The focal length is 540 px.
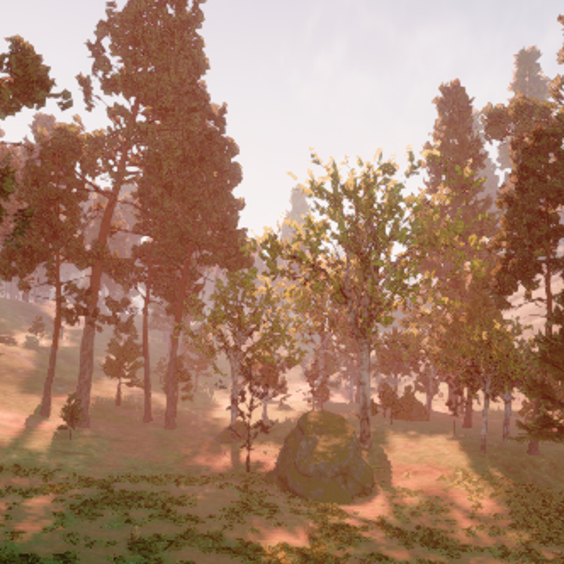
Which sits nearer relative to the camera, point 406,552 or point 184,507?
point 406,552

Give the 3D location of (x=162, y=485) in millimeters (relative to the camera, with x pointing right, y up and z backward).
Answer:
(-7184, -12501, -32432)

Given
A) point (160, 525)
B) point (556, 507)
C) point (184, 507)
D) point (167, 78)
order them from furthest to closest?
point (167, 78) > point (556, 507) > point (184, 507) > point (160, 525)

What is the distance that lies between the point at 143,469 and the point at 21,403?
59.7 ft

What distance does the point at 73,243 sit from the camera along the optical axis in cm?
4716

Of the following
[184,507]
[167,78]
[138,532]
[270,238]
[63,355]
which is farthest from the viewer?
[63,355]

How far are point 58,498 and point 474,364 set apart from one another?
29181mm

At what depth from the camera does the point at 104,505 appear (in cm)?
2769

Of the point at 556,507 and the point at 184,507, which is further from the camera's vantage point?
the point at 556,507

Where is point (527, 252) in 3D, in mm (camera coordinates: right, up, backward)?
(16793, 1843, -36189)

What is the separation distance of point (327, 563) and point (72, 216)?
4166cm

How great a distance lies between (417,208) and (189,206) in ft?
77.0

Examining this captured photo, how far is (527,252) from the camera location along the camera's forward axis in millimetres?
36189

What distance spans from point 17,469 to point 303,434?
59.6ft

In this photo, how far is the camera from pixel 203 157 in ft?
160

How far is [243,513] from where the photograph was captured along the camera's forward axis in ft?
90.9

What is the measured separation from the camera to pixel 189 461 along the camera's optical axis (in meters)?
40.9

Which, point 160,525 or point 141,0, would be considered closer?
point 160,525

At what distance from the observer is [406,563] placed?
23.1m

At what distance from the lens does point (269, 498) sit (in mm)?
31395

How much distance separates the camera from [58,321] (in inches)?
1943

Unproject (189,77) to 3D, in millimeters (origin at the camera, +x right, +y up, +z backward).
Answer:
(-8347, 18670, -54940)

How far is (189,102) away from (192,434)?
29.8 metres
